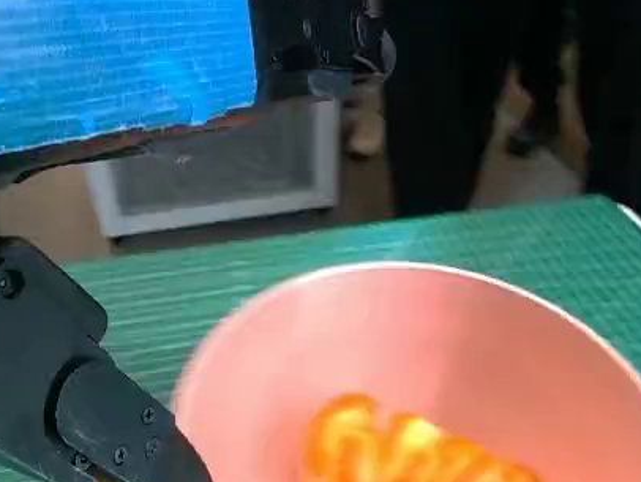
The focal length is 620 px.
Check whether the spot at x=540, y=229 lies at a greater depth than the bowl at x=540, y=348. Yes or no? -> yes
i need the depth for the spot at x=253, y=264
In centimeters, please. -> about 48.6 cm
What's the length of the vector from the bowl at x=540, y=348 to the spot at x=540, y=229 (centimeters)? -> about 23.2 cm
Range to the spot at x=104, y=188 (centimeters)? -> about 149.1 cm
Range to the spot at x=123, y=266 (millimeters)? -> about 484 mm
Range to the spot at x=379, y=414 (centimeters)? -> about 30.2 cm
